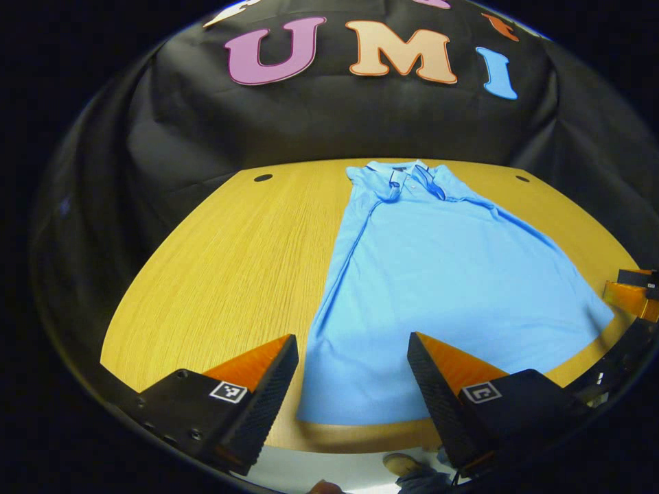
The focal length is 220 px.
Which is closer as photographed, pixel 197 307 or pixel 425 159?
pixel 197 307

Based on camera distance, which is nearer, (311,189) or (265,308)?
(265,308)

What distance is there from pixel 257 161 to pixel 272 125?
0.485 ft

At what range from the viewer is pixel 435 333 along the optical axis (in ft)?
0.57

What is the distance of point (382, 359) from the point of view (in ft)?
0.53

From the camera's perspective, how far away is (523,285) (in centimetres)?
19.0

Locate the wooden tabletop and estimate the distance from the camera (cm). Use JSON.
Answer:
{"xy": [226, 261], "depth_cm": 29.4}

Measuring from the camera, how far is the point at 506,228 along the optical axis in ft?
0.92

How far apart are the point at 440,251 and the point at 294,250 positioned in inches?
7.70

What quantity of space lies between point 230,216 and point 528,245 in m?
0.54

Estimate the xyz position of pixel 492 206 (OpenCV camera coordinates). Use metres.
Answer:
(0.302, -0.090, 0.322)

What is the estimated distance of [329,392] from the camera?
5.62 inches

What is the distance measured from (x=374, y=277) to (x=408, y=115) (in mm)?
583

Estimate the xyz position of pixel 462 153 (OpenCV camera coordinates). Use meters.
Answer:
(0.434, -0.365, 0.576)

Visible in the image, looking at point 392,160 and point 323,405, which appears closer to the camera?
point 323,405

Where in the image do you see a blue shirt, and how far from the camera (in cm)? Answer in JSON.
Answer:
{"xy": [438, 274], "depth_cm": 23.0}

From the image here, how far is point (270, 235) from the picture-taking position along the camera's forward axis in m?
0.33

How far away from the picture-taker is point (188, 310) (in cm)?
22.5

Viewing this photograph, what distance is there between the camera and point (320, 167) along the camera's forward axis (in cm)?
59.1
